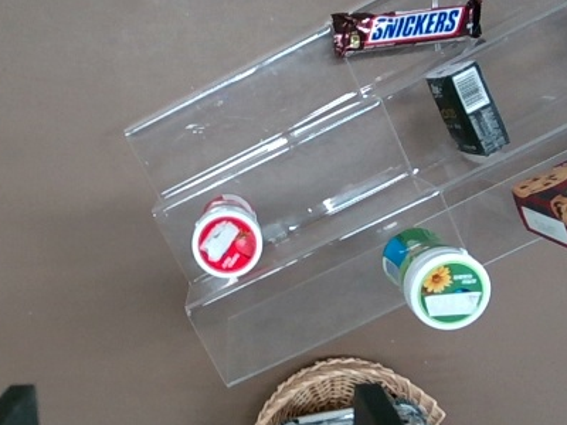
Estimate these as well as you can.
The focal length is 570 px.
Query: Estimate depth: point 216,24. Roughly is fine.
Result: 54 centimeters
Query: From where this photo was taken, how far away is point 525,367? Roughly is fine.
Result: 64 centimeters
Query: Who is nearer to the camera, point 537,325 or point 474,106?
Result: point 474,106
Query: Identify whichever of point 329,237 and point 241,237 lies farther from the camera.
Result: point 329,237
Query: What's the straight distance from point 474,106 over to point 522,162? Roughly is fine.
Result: 16 centimeters
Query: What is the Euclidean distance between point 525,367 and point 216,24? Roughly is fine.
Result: 49 centimeters
